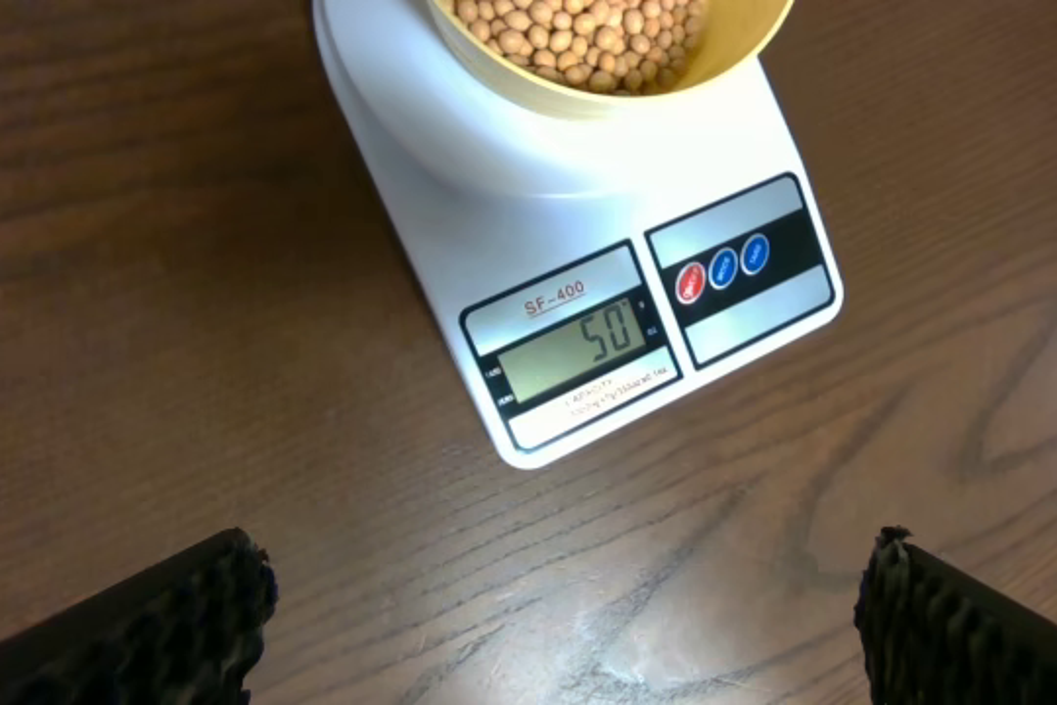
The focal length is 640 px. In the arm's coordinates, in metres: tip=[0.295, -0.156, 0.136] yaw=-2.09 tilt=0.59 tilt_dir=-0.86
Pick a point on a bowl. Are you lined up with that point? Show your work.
Bowl: at (513, 85)
Spot straight below the gripper: (483, 478)
Offset right in the picture ≈ -0.002 m
Offset up in the picture ≈ 0.112 m
Picture right, in the arm's axes = (cos(yaw), sin(yaw)) = (cos(-2.09), sin(-2.09)) = (-0.496, -0.868)
Picture up, in the arm's axes = (-sin(yaw), cos(yaw)) = (0.868, -0.496)
Move = offset right * picture right + offset up * picture up = -0.002 * (-0.496, -0.868) + 0.112 * (0.868, -0.496) = (0.098, -0.054) m
Goal = tip + move = (0.295, -0.156) + (0.098, -0.054) = (0.393, -0.210) m
Length of the move = sqrt(0.098^2 + (-0.054)^2) = 0.112 m
Lined up (within 0.02 m)? 0.112 >= 0.02, so no
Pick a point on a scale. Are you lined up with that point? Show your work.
Scale: at (617, 243)
Spot straight below the gripper: (483, 478)
Offset right in the picture ≈ 0.043 m
Offset up in the picture ≈ 0.084 m
Picture right, in the arm's axes = (cos(yaw), sin(yaw)) = (cos(-2.09), sin(-2.09)) = (-0.496, -0.868)
Picture up, in the arm's axes = (-sin(yaw), cos(yaw)) = (0.868, -0.496)
Move = offset right * picture right + offset up * picture up = 0.043 * (-0.496, -0.868) + 0.084 * (0.868, -0.496) = (0.052, -0.079) m
Goal = tip + move = (0.295, -0.156) + (0.052, -0.079) = (0.347, -0.235) m
Length of the move = sqrt(0.052^2 + (-0.079)^2) = 0.095 m
Lined up (within 0.02 m)? 0.095 >= 0.02, so no
